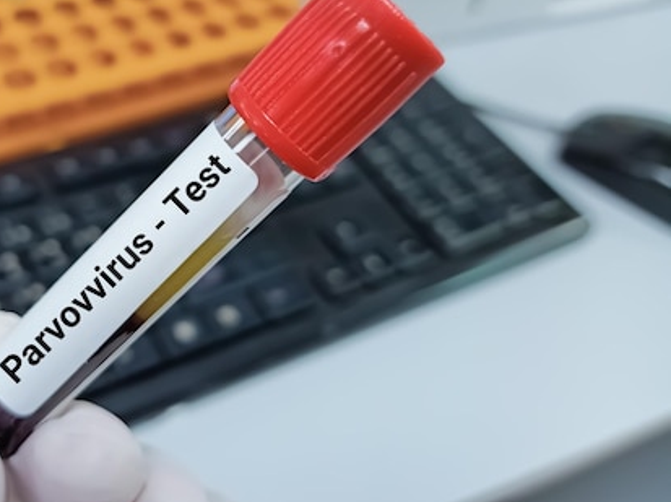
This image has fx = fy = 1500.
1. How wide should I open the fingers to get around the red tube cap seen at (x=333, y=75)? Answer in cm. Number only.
1.9
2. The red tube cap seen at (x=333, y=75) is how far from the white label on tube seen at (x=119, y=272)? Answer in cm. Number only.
4.3
